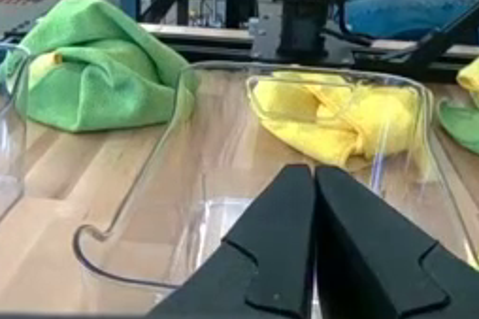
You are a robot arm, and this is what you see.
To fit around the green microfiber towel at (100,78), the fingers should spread 169 millimetres.
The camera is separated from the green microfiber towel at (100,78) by 566 millimetres.
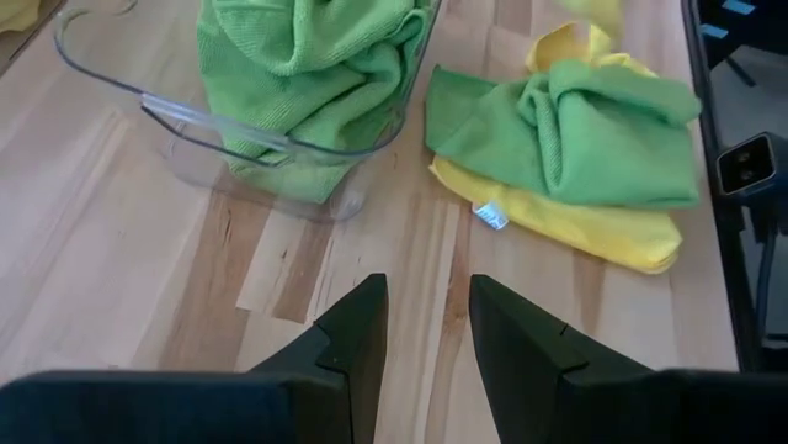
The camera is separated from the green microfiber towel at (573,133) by 275 millimetres.
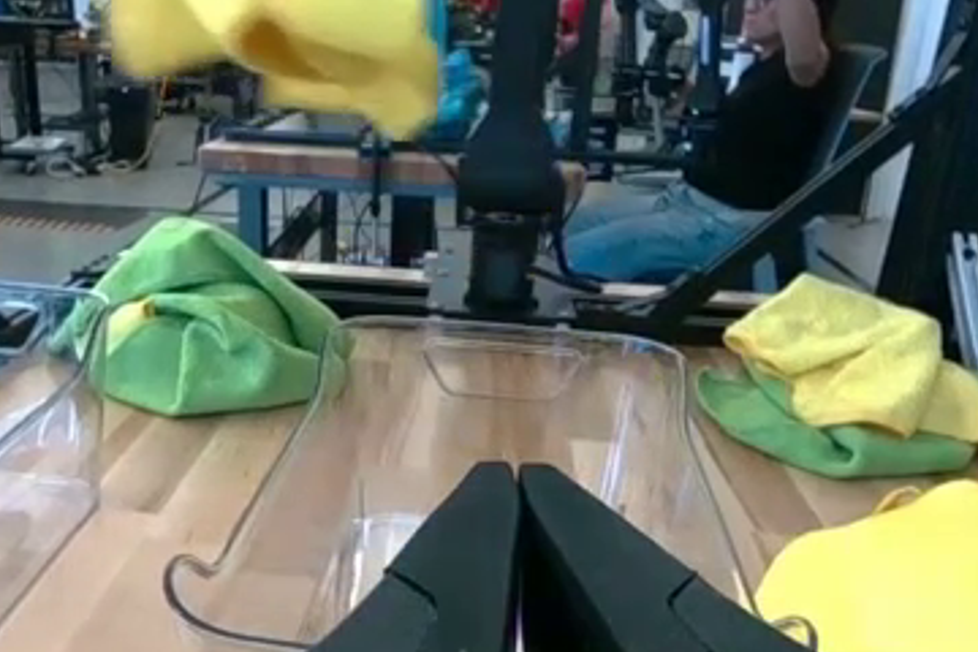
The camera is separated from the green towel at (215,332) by 567 millimetres.
